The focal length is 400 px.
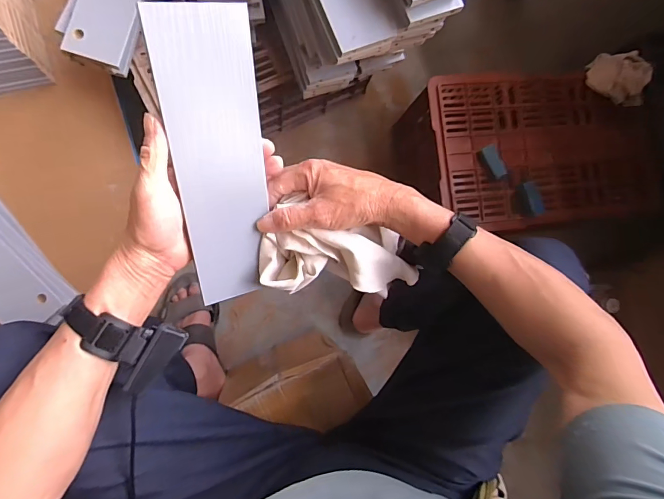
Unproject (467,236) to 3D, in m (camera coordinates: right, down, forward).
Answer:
(0.127, -0.012, 0.370)

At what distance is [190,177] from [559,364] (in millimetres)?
369

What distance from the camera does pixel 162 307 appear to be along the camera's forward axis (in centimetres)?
80.8

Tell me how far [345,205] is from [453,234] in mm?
105

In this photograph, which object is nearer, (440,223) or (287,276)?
(440,223)

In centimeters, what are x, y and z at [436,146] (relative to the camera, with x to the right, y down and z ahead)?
(19.2, -19.0, 72.7)

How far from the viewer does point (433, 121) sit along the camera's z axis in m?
0.729

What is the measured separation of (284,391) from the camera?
62.4cm

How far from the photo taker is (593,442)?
0.925 ft

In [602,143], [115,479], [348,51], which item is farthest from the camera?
[602,143]

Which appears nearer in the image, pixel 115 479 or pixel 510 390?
pixel 115 479

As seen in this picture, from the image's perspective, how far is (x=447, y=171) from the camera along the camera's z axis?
2.353 ft

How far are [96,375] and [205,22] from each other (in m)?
0.308

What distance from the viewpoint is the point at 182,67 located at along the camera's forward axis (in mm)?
317

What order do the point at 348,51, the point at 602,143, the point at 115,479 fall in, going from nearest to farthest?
1. the point at 115,479
2. the point at 348,51
3. the point at 602,143

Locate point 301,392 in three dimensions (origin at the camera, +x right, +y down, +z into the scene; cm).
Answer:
(-4.8, 22.9, 63.1)

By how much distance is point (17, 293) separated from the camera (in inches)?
23.56

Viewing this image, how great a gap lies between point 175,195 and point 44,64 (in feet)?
1.800

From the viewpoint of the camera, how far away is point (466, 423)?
492 mm

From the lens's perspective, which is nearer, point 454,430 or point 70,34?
point 454,430

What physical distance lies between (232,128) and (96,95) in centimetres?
52.7

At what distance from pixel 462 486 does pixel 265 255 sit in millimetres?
363

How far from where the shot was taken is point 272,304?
2.845ft
